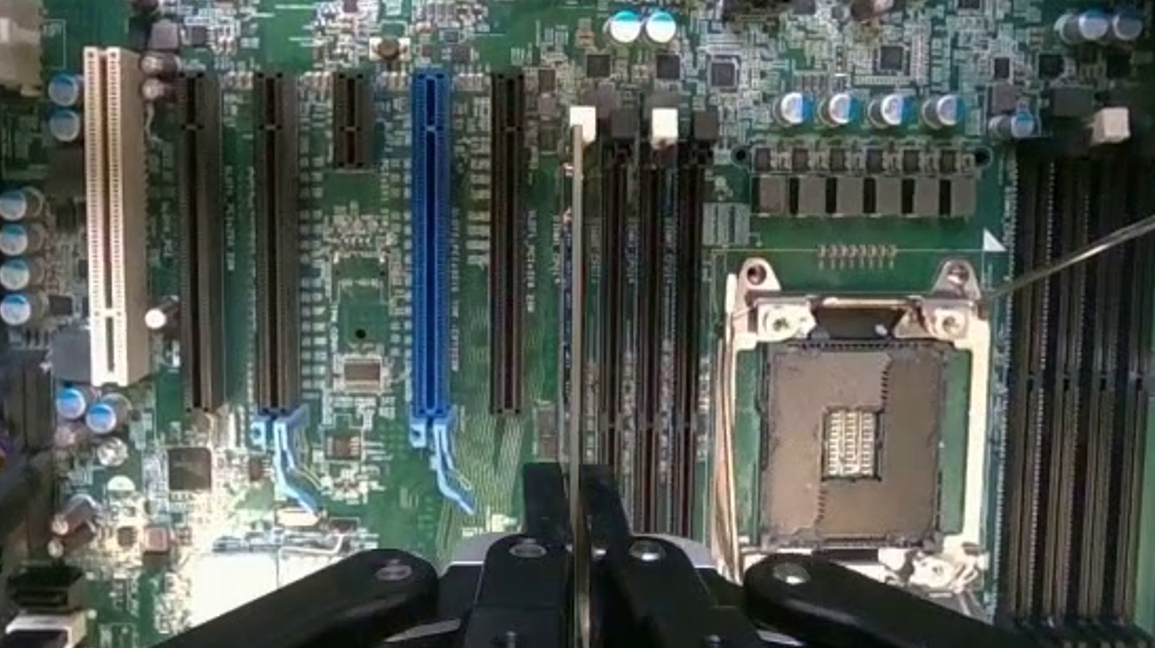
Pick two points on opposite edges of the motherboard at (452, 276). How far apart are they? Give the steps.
Physical span ≈ 27.1 cm
Opposite edges: (7, 290), (1010, 260)
Span in pixels = √((1010 - 7)² + (290 - 260)²) = 1003 px
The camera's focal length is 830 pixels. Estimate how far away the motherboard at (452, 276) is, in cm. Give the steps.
Distance = focal length · physical span / span in pixels = 830 · 27.1 / 1003 = 22.4 cm
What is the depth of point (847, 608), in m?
0.093
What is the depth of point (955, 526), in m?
0.230
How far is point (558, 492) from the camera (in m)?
0.135
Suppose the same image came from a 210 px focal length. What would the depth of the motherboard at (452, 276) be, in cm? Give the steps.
Distance = focal length · physical span / span in pixels = 210 · 27.1 / 1003 = 5.7 cm
